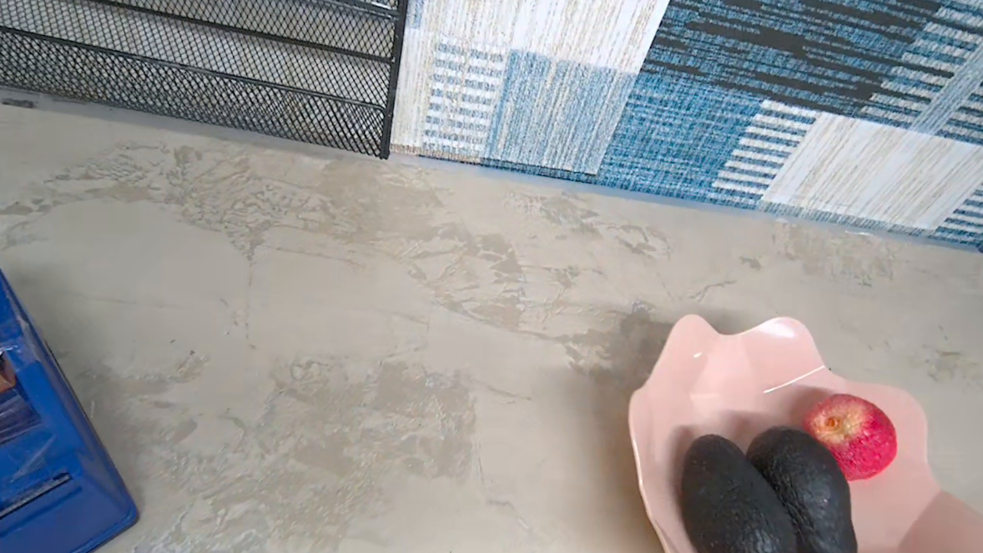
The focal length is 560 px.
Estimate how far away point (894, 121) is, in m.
0.59
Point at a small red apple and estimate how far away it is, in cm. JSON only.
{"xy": [846, 421], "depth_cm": 38.8}
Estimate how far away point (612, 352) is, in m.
0.47
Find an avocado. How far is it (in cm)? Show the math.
Position in the image: (740, 532)
Opposite edges: (695, 547), (770, 486)
Size in pixels = sqrt((770 - 695)**2 + (547 - 486)**2) = 97 px
Real size ~ 5.9 cm
Distance = focal length * real size / size in pixels = 560 * 5.9 / 97 = 34.1 cm
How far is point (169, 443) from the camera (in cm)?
34.3
